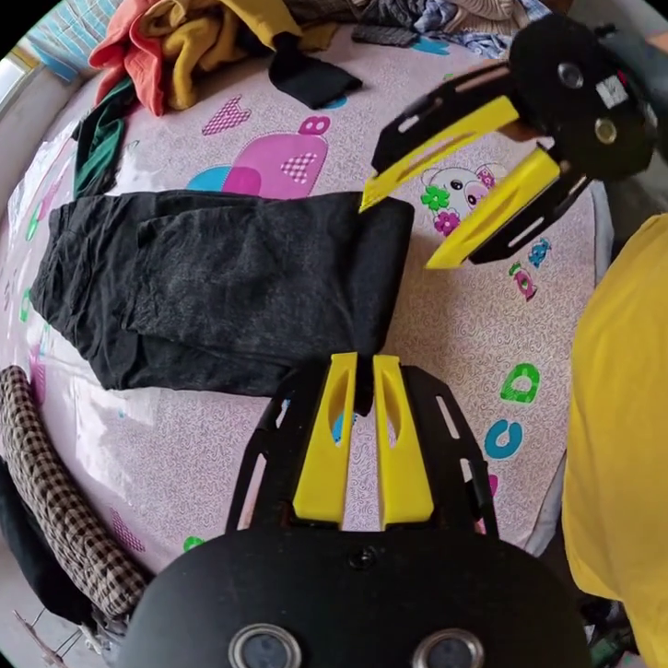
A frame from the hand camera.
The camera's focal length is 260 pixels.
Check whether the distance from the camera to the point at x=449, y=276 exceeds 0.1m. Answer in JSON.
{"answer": true}
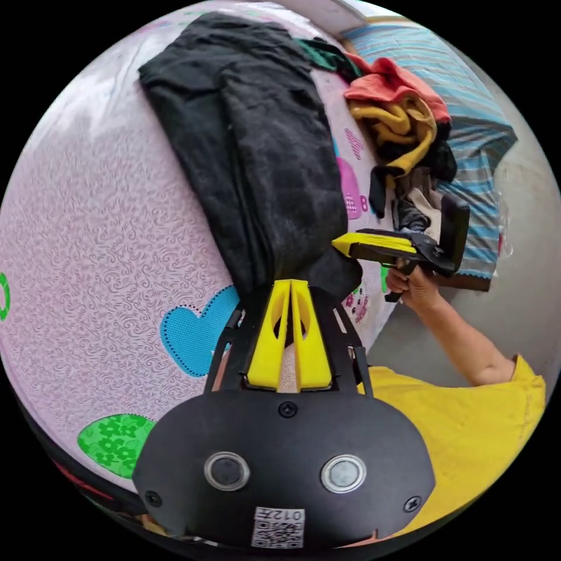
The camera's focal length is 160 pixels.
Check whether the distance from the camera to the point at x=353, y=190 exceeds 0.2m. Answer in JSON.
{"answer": true}
